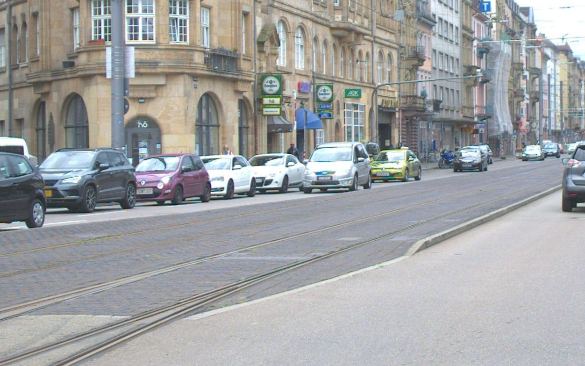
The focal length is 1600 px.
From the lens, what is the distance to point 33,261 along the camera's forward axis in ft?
67.7

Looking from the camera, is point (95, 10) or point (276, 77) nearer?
point (95, 10)

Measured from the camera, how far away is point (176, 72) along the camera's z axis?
203ft

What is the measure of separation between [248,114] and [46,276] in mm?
51310

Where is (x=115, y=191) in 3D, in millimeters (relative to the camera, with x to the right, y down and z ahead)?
(-4411, 222, 40045)

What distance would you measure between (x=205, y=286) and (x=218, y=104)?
4947cm

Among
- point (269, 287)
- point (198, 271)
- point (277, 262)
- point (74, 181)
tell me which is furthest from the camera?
point (74, 181)

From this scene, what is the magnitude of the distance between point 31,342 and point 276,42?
207 ft

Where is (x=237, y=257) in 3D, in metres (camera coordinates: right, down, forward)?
(-0.73, 0.97, 21.16)

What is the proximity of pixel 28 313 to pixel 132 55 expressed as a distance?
124 ft

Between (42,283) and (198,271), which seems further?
(198,271)

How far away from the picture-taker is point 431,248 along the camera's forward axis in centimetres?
2327

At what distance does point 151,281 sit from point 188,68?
147 ft

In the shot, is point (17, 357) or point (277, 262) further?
point (277, 262)

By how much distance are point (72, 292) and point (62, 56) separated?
172 ft

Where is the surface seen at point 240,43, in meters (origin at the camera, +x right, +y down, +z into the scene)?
(-2.24, -5.92, 68.55)

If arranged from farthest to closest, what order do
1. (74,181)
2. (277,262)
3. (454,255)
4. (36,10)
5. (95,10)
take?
(36,10) > (95,10) > (74,181) > (454,255) > (277,262)

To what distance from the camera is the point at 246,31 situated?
68.7 meters

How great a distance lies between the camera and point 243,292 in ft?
52.8

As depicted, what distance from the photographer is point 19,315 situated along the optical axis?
14204mm

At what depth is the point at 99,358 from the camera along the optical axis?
441 inches

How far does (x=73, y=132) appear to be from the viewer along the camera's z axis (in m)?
67.5

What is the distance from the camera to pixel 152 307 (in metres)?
14.6
